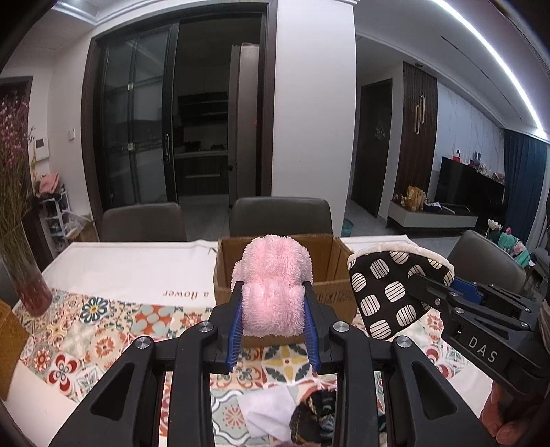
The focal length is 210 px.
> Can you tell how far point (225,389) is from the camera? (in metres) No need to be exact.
Roughly 0.26 meters.
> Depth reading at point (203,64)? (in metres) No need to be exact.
Roughly 2.45 meters.
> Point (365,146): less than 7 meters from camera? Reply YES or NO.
YES.
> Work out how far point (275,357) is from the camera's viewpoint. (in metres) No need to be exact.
Roughly 0.33 meters.
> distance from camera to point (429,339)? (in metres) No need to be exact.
Roughly 0.32 meters.
